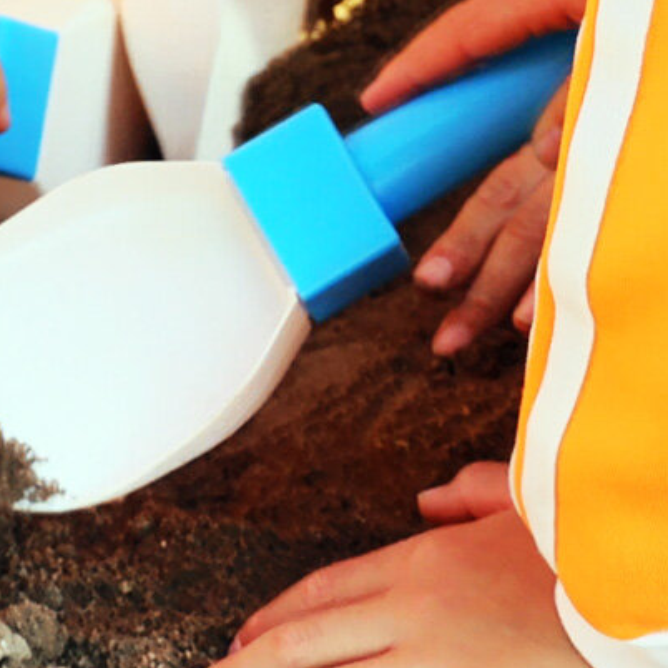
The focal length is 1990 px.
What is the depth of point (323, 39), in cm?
72.6
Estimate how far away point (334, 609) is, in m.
0.571
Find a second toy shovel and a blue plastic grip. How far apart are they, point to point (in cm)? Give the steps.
Second toy shovel: pixel (203, 278), depth ≈ 61.3 cm
Blue plastic grip: pixel (383, 170), depth ≈ 59.4 cm
Difference across the image ≈ 6.2 cm
Depth difference = 61.3 − 59.4 = 1.9 cm
Distance = √(difference across the image² + depth difference²) = √(6.2² + 1.9²) = 6.5 cm
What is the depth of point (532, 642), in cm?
54.0
